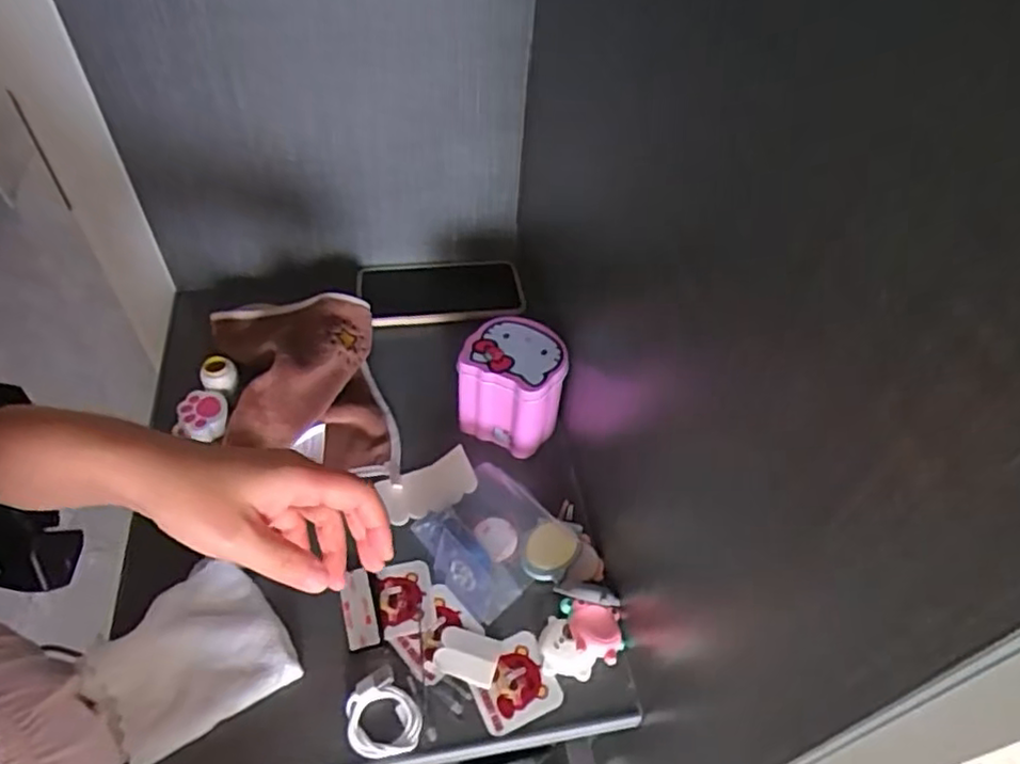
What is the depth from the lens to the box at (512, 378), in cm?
59.2
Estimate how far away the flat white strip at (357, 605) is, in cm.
49.9
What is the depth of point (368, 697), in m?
0.437
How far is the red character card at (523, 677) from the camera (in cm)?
48.0
